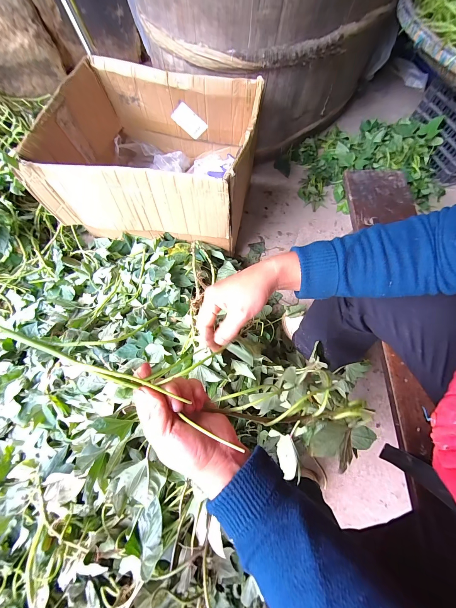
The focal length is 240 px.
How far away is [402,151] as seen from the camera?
3.370 feet

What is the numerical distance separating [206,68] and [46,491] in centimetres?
114.2

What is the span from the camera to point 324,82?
0.90m

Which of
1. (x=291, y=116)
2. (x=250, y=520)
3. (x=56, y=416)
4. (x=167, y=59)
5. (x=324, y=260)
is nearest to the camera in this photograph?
(x=250, y=520)

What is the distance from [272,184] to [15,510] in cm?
128.5

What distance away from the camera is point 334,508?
61.9 centimetres

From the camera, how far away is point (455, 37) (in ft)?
2.30

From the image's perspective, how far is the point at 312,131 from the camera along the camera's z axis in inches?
43.85

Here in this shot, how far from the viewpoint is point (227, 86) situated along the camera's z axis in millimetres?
694

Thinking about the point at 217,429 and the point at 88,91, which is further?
the point at 88,91

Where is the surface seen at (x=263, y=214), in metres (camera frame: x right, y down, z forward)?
(0.144, -0.364, 0.976)

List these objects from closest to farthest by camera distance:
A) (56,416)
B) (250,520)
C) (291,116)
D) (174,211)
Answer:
(250,520) < (56,416) < (174,211) < (291,116)

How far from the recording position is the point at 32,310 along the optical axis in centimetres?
76.2

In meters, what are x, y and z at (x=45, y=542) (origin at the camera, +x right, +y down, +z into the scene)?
(-0.353, 0.459, 0.461)

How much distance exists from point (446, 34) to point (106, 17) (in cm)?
120.8

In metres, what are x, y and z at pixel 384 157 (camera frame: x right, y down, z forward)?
(0.676, -0.631, 1.031)

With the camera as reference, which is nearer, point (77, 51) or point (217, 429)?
point (217, 429)

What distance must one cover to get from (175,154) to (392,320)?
931 millimetres

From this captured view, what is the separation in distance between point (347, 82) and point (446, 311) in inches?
48.46

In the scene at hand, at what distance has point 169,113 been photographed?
2.593ft

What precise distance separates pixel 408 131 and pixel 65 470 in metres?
1.63

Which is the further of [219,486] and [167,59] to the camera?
[167,59]

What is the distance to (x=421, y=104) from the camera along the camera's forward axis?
3.530 feet
